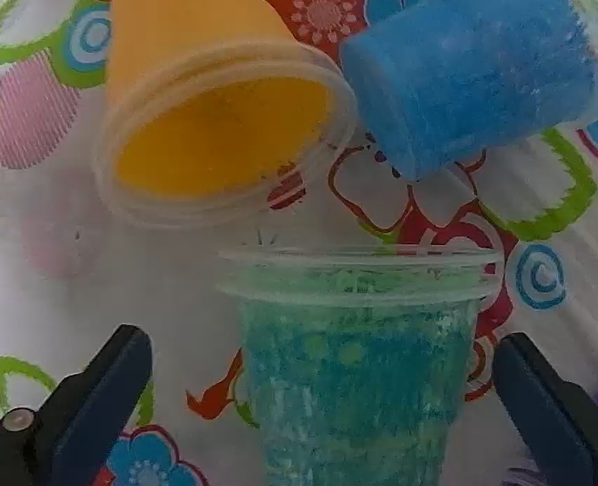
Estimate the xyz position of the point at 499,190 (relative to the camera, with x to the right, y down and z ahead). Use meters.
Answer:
(0.082, -0.020, 0.162)

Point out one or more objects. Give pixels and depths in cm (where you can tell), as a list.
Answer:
- teal clear-plastic cup (357, 394)
- blue cup (477, 75): 11.0 cm
- orange cup (210, 98)

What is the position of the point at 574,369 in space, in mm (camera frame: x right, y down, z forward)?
(117, 57, 154)

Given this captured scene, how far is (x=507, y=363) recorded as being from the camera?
10.3cm

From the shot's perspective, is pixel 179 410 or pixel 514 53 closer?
pixel 514 53

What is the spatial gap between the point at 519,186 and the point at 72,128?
18.9 cm

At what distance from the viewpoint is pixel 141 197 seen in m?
0.16

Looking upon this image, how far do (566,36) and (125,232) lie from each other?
0.17m

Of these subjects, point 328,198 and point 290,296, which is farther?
point 328,198

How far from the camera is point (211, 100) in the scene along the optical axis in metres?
0.14

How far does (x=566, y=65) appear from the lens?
10.6cm

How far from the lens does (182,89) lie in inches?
3.44

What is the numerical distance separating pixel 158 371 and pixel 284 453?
0.220 ft

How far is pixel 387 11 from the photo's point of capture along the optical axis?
17.2 cm

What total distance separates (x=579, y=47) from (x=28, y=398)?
237 mm

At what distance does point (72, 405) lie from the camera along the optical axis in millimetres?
79

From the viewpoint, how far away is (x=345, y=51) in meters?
0.13
